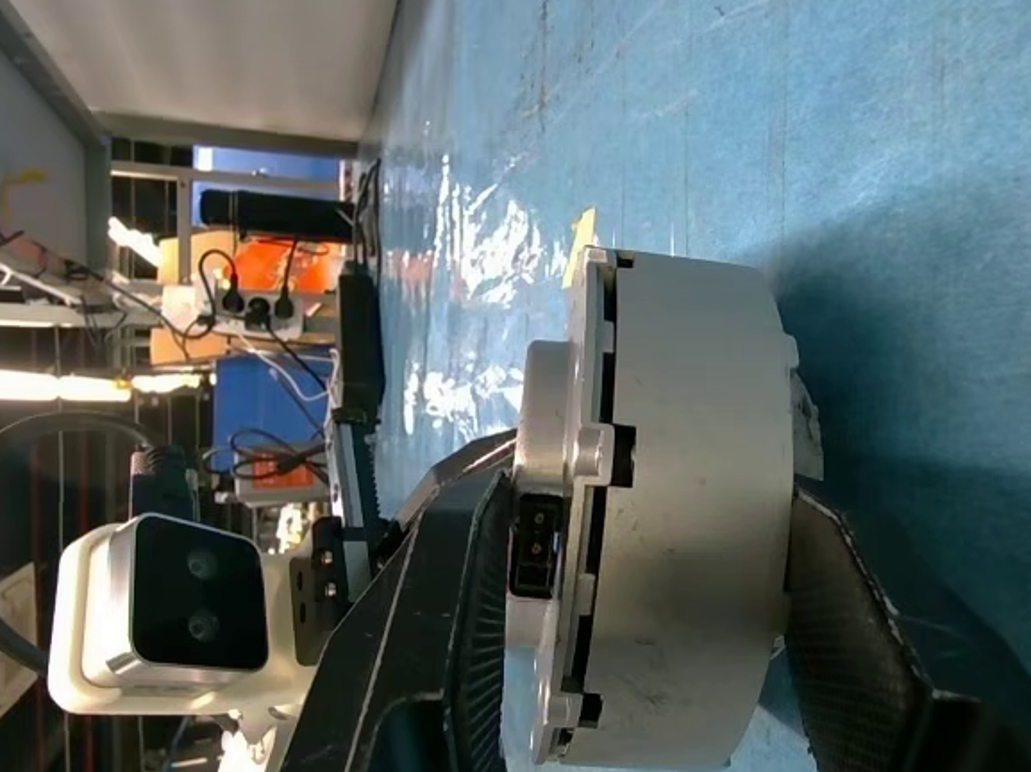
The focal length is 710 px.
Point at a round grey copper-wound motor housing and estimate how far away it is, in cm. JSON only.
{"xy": [656, 420], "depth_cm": 9.4}
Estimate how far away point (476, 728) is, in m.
0.070
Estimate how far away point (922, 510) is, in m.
0.102
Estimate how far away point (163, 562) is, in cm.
18.0
